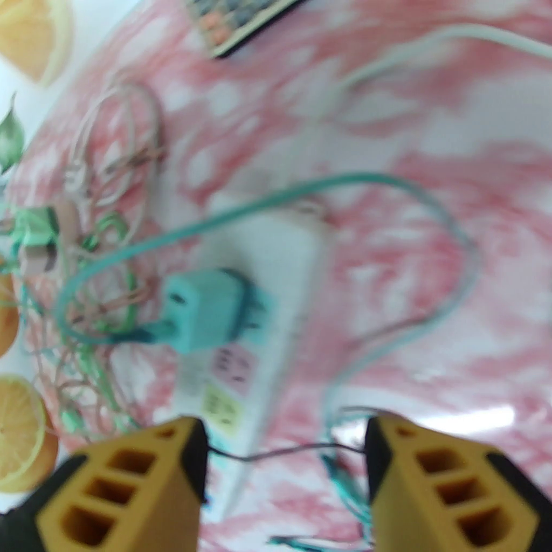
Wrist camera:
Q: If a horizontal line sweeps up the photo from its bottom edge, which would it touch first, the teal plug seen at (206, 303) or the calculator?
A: the teal plug
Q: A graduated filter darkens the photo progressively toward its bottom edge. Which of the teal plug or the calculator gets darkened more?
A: the teal plug
